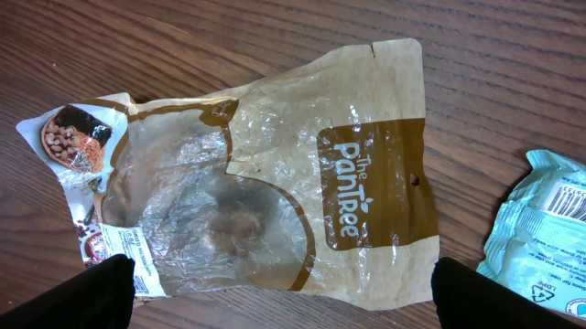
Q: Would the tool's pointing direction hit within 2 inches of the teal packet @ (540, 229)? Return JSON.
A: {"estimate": false}
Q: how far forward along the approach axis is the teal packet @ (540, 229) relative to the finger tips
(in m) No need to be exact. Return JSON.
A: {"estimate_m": 0.05}
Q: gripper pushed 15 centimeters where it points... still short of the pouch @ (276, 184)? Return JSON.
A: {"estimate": false}
